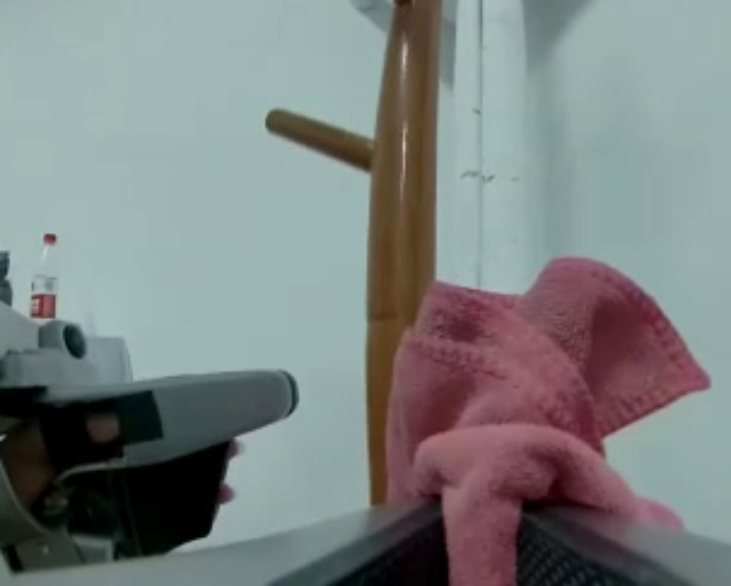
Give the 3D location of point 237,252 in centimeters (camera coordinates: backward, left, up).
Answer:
(-96.6, 32.5, 10.4)

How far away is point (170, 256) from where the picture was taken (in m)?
0.94

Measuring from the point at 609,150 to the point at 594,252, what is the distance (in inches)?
7.78

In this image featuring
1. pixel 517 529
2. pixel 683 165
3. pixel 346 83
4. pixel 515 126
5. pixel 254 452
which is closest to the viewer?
pixel 517 529

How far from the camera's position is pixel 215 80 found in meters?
1.04

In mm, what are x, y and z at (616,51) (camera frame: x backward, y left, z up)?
(-529, -438, 487)

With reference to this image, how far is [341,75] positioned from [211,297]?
2.488 feet

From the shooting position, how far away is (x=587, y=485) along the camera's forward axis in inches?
3.05

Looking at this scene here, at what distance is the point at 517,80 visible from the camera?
59.1 centimetres

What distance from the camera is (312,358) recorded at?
3.072ft

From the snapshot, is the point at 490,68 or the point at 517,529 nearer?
the point at 517,529

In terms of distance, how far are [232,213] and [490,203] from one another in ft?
2.29

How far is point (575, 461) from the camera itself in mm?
79

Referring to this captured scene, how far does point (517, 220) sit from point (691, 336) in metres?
0.32

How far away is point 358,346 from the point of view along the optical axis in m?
0.95

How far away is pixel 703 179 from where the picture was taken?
0.36 meters

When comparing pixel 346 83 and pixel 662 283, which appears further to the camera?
pixel 346 83

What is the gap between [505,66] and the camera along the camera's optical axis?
0.60 metres

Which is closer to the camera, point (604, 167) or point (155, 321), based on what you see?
point (604, 167)

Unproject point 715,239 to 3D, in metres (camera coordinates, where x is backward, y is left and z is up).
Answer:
(-0.339, -0.452, 0.086)

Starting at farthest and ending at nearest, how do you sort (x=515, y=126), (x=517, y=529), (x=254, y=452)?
1. (x=254, y=452)
2. (x=515, y=126)
3. (x=517, y=529)

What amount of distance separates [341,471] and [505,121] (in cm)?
85.9

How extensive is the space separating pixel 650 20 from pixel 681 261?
452 millimetres
